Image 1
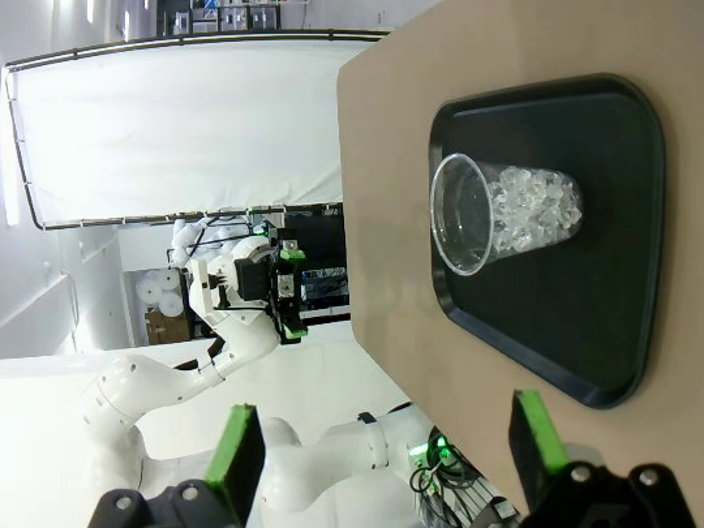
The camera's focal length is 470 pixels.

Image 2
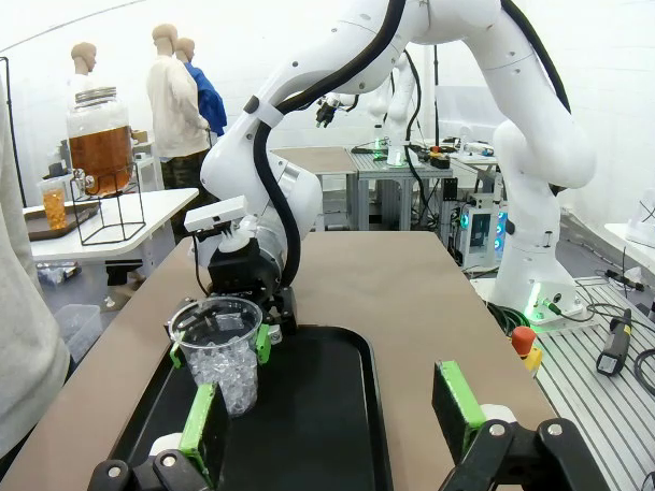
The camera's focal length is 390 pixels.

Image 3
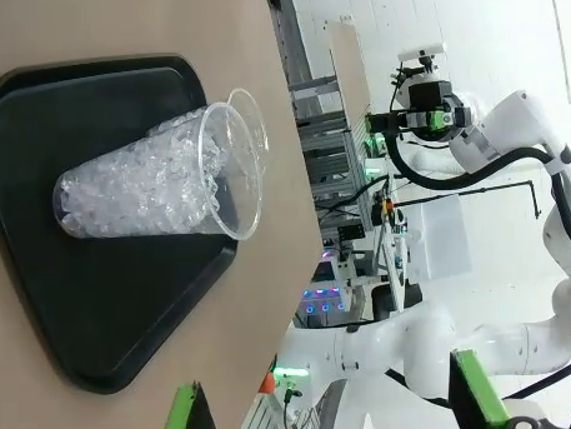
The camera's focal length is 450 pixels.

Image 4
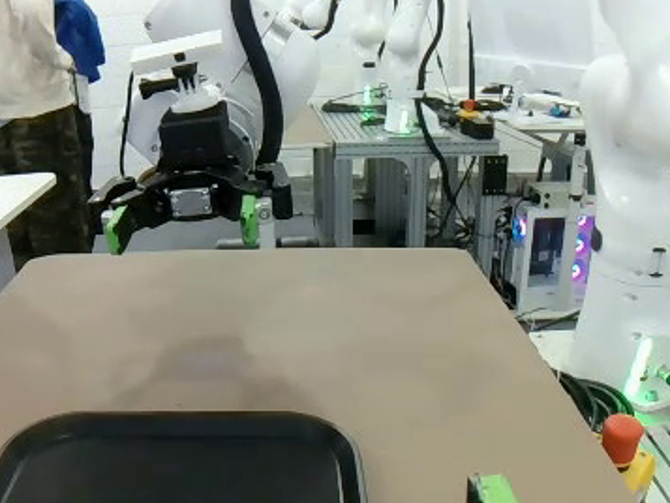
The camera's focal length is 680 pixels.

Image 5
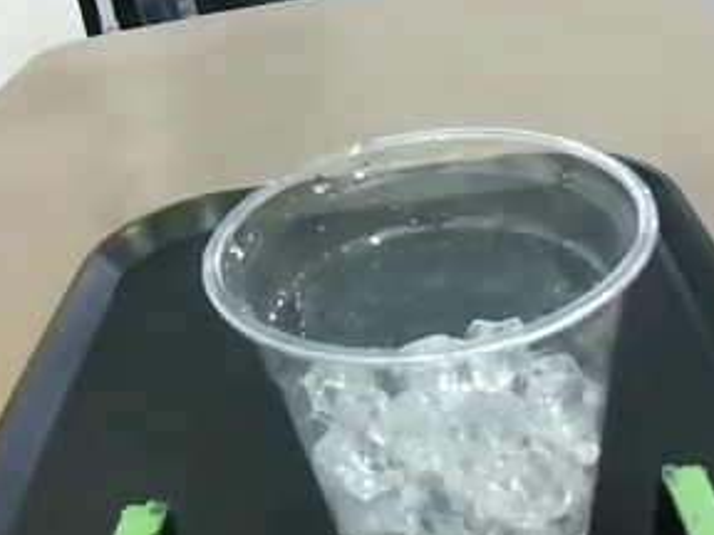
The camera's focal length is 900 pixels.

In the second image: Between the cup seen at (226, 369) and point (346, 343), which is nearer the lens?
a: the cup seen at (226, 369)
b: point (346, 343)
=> a
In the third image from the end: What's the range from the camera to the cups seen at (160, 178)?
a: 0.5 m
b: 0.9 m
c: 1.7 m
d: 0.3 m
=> d
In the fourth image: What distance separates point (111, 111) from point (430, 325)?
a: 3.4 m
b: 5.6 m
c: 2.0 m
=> a
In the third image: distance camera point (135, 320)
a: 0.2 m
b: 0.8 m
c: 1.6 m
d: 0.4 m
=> d
